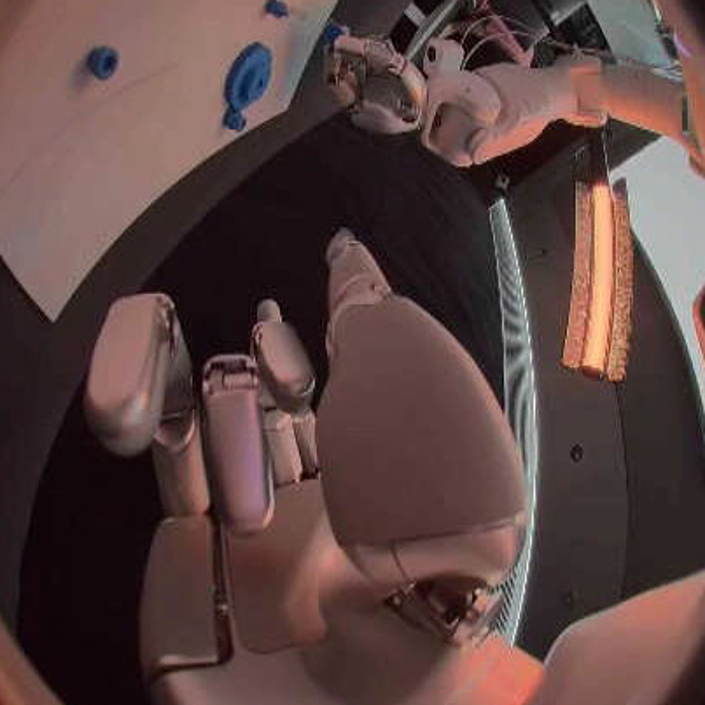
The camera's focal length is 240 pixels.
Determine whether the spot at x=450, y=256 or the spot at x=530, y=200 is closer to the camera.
The spot at x=450, y=256.
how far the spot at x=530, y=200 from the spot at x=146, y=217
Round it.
Roughly 2.7 metres.
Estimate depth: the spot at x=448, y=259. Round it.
Roughly 1.3 metres.
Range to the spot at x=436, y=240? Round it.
Roughly 1.3 metres.
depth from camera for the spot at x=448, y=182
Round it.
Roughly 1.8 metres.
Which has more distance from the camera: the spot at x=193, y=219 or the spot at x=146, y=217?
The spot at x=193, y=219.
